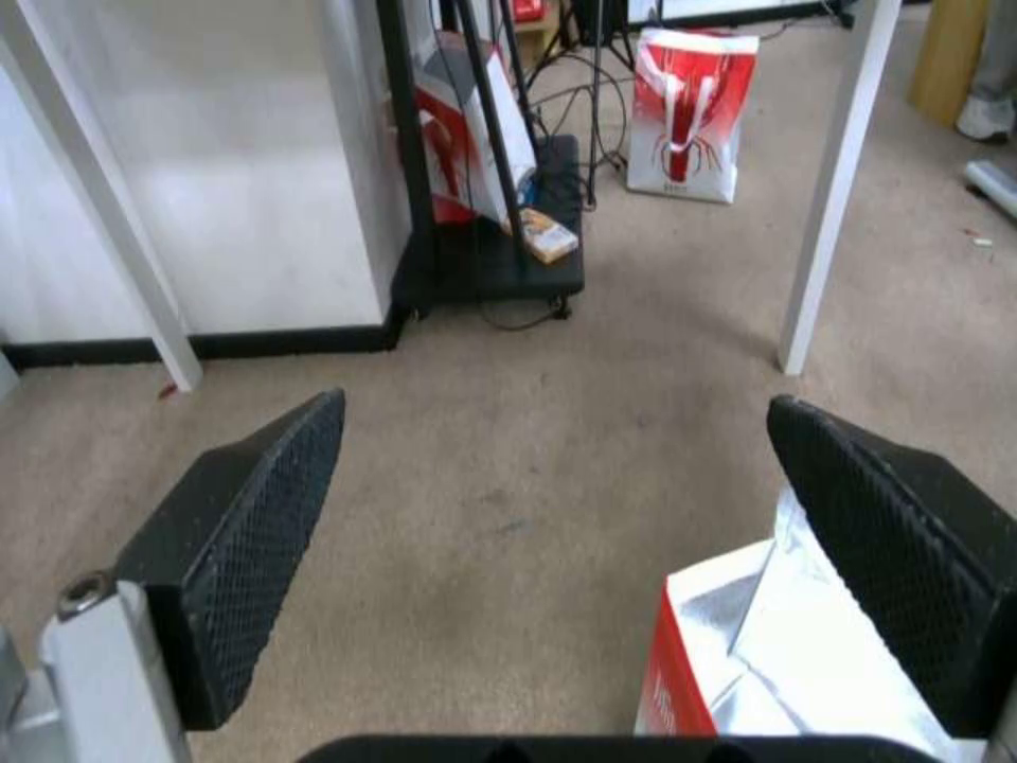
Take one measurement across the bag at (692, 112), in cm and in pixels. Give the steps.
Real size ≈ 26.2 cm
Edges: (634, 105), (739, 119)
Size in pixels = √((739 − 634)² + (119 − 105)²) = 106 px
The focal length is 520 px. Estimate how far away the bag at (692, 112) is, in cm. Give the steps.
Depth = focal length × real size ÷ size in pixels = 520 × 26.2 ÷ 106 = 128.5 cm
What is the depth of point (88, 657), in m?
0.06
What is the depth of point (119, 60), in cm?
84.7
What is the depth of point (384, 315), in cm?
108.0
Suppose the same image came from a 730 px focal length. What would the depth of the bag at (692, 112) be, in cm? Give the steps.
Depth = focal length × real size ÷ size in pixels = 730 × 26.2 ÷ 106 = 180.4 cm
